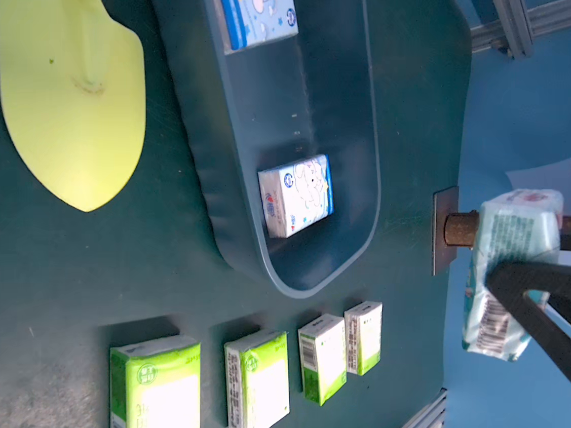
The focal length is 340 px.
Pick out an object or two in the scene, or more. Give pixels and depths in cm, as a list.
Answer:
- trowel [69, 100]: 17.6 cm

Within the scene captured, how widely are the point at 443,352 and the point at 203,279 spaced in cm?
72.3

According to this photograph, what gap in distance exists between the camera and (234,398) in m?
0.258

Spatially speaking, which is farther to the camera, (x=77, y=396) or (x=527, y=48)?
(x=527, y=48)

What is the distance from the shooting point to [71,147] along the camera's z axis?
0.180 meters

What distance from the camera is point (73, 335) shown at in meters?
0.183

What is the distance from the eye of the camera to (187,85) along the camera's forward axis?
0.211 meters

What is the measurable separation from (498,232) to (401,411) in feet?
1.729

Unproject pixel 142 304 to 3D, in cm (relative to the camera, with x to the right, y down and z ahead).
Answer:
(-9.4, 5.6, 21.4)

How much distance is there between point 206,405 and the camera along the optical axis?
25.3 cm

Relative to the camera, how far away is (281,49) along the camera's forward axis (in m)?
0.300

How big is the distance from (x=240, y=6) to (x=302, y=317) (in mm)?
255

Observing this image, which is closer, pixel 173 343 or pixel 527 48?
pixel 173 343

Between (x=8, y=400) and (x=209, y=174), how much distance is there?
160mm

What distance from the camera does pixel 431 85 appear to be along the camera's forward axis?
60.3cm

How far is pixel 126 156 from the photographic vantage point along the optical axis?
0.204 metres

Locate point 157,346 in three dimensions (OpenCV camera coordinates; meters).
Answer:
(-0.082, 0.080, 0.206)

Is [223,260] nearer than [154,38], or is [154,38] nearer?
[154,38]
